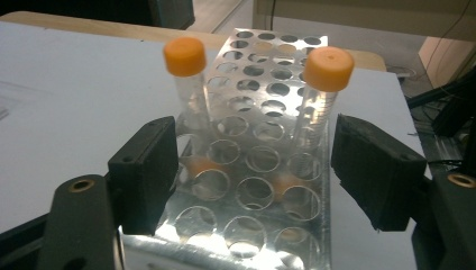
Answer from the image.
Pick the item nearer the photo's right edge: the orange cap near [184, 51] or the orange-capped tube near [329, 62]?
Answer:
the orange-capped tube
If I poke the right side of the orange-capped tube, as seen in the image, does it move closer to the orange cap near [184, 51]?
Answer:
yes
